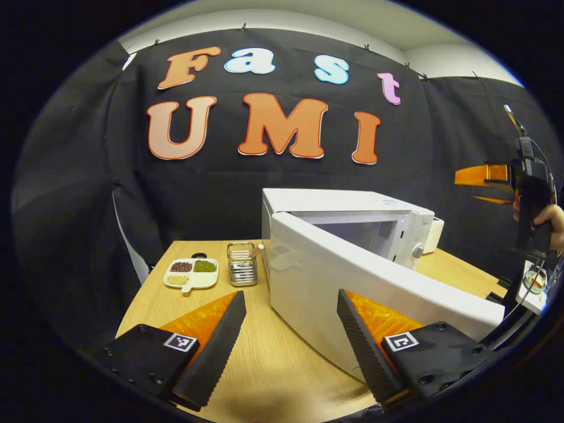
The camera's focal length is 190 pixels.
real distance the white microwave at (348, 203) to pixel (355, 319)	352 millimeters
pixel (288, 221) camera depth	292 millimeters
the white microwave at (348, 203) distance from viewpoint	417 millimeters
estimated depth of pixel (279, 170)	782 millimeters
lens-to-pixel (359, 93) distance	732 millimeters
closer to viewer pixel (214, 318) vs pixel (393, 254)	pixel (214, 318)
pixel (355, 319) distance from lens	96 millimeters
